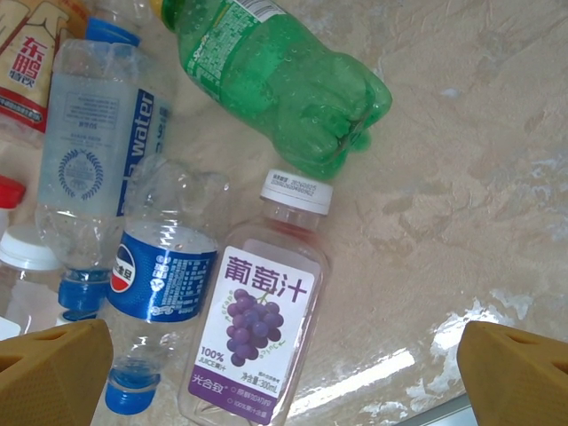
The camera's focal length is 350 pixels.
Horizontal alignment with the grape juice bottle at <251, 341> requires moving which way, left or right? Left
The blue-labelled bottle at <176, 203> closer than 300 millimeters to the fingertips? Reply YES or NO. YES
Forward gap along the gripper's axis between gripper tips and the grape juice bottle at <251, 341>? 74 millimeters
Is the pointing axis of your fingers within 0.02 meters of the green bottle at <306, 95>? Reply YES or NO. NO
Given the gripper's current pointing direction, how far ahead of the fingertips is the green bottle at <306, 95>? 97 millimeters
